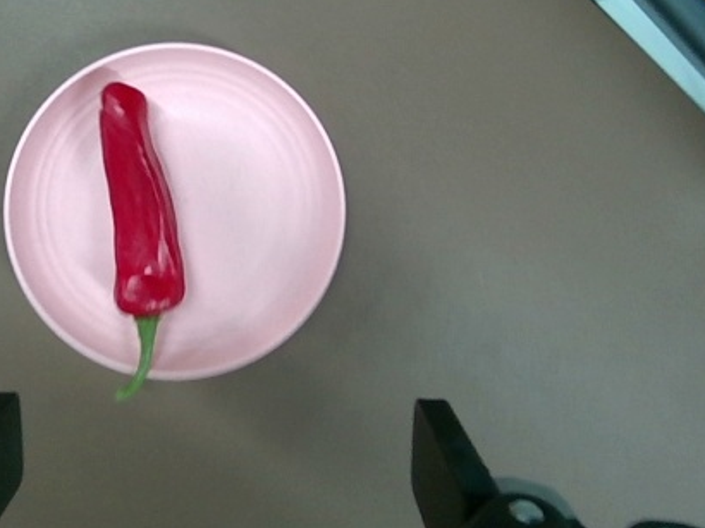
how far forward must the claw go to be level with the pink plate located at (255, 193)
[centimetres]
Answer:
25.5
Should the hand be moved left or right to match up with the red chili located at (140, 205)?
Answer:
left
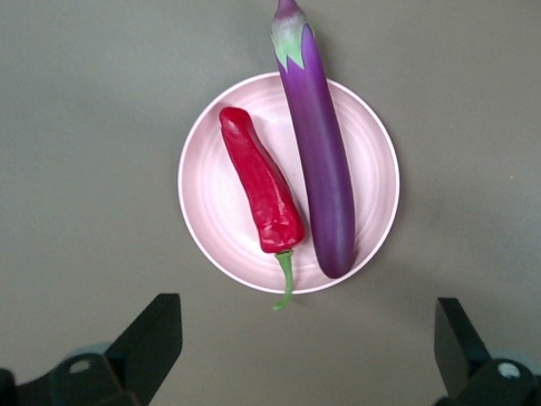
how far forward must the claw go to be level with the purple eggplant located at (322, 166)
[centimetres]
Answer:
19.6
Should the hand be moved left or right to match up with the pale pink plate located at (215, 210)?
Answer:
left
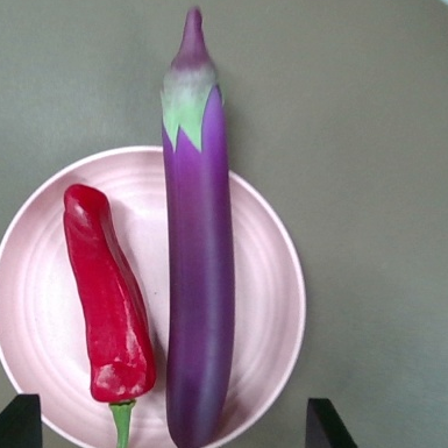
how far forward must the claw go to be level with the pink plate located at (35, 305)
[centimetres]
Answer:
14.0
Should the hand be moved left or right to match up with the chili pepper located at (106, 305)?
Answer:
left
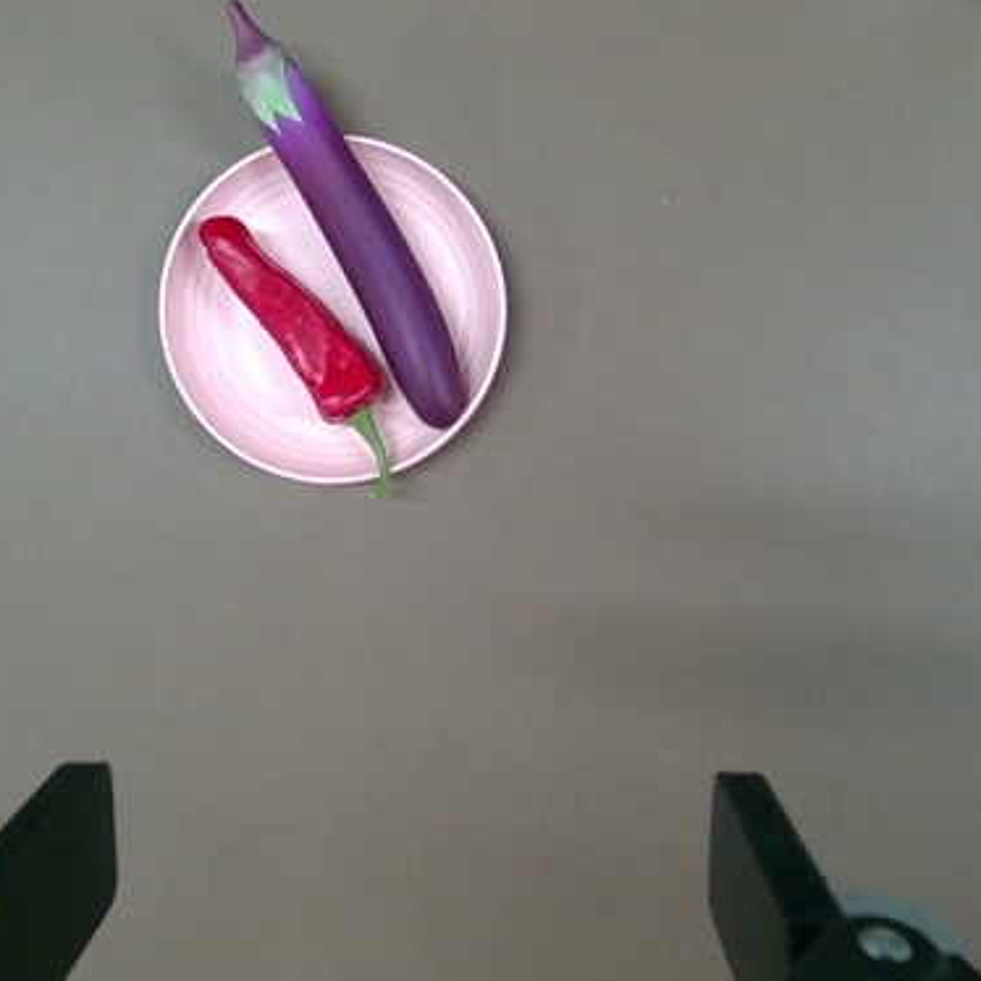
how far forward must the claw go to be level with the chili pepper located at (289, 323)
[centimetres]
Answer:
40.8
Should the hand be moved left or right to match up with the chili pepper located at (289, 323)?
Answer:
left
